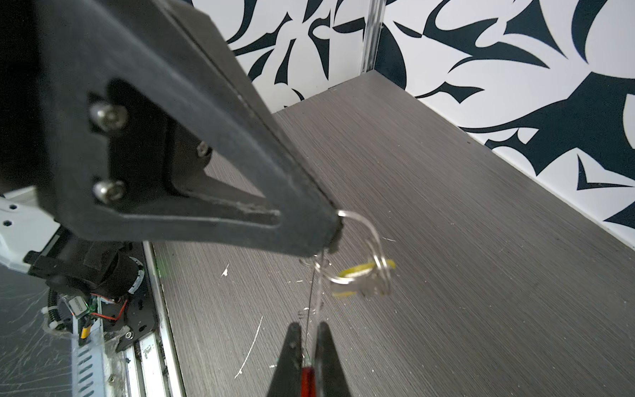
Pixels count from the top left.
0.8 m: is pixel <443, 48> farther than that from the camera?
no
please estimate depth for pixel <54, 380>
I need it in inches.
The camera is 12.3 in from pixel <54, 380>.
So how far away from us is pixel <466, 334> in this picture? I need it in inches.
Roughly 13.9 in from the viewpoint.
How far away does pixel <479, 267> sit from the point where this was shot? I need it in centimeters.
About 40.8 cm from the camera.
